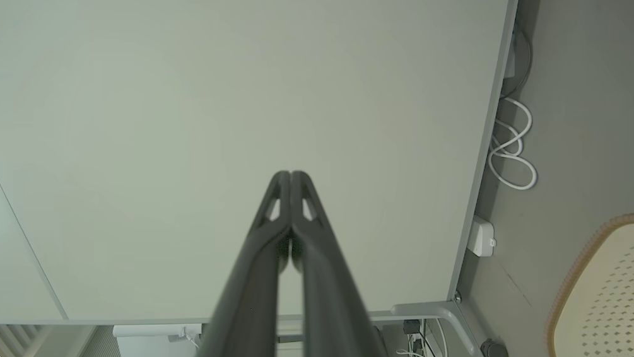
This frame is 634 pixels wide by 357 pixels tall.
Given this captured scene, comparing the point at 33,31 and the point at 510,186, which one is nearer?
the point at 33,31

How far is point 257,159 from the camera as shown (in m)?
0.70

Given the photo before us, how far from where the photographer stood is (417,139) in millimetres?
708

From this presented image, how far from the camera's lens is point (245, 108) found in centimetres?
63.9

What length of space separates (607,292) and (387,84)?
0.48 meters

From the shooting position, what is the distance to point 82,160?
0.66 metres

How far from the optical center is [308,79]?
2.042 feet

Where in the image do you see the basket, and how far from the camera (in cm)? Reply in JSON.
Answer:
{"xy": [617, 305], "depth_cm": 43.6}

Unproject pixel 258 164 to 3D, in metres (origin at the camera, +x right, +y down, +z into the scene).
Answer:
(-0.134, -0.032, 0.704)

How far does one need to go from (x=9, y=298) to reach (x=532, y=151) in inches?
57.76

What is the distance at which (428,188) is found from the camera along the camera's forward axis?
0.77 metres

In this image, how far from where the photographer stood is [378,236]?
83.2 centimetres

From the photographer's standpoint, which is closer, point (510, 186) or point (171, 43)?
point (171, 43)

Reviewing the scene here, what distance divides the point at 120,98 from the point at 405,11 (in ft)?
1.97

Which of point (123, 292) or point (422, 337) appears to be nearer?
point (123, 292)

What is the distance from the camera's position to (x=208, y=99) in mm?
624

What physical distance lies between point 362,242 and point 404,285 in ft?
0.70

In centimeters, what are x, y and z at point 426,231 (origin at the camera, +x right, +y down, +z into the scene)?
(28.5, 13.7, 83.6)
